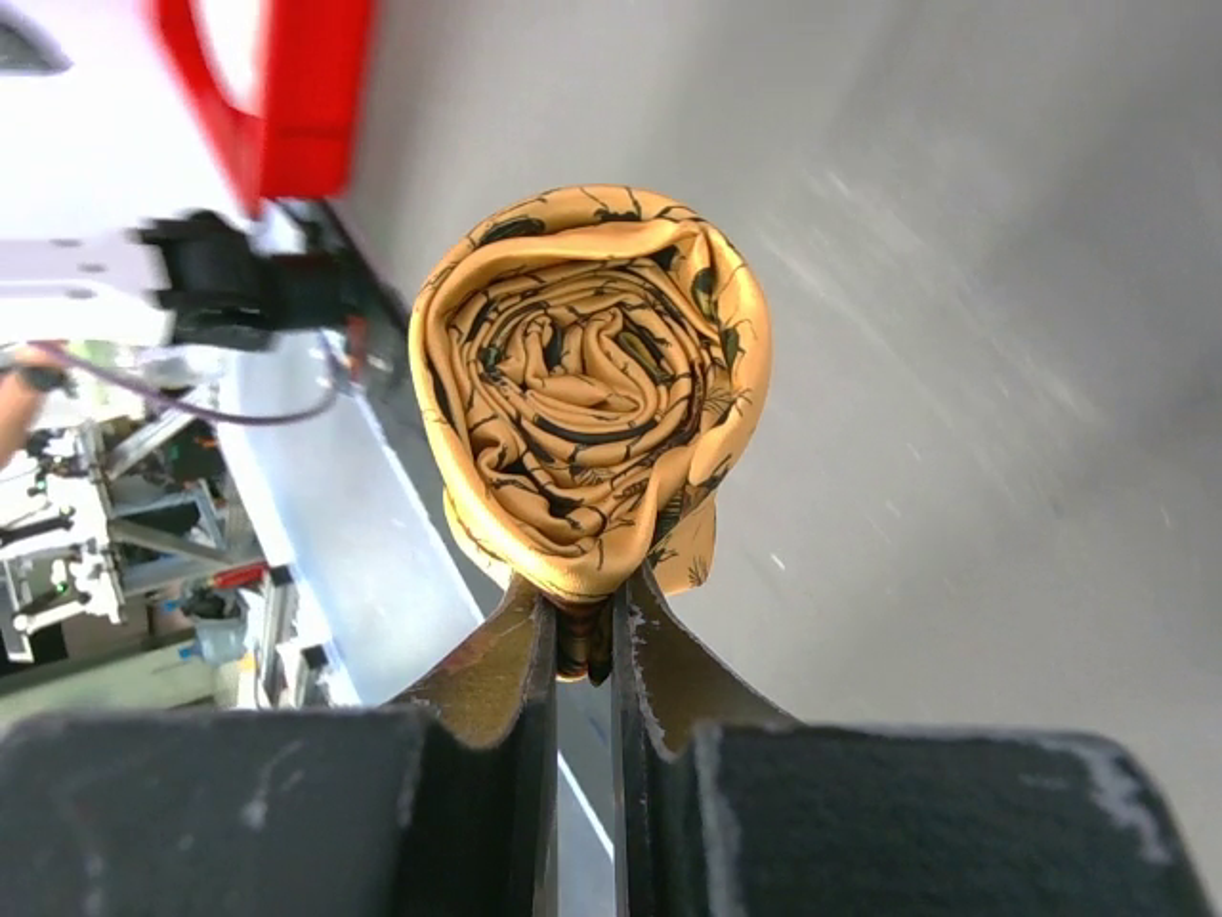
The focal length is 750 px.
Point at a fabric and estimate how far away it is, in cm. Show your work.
Position in the image: (592, 344)
Endpoints: (421, 411), (769, 374)
Size in pixels = sqrt((769 - 421)^2 + (411 - 374)^2) = 350 px
True size: about 5.6 cm
Depth = focal length * true size / size in pixels = 750 * 5.6 / 350 = 12.0 cm
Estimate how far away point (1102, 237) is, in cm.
20.8
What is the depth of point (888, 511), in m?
0.277
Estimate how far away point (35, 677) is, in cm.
441.6
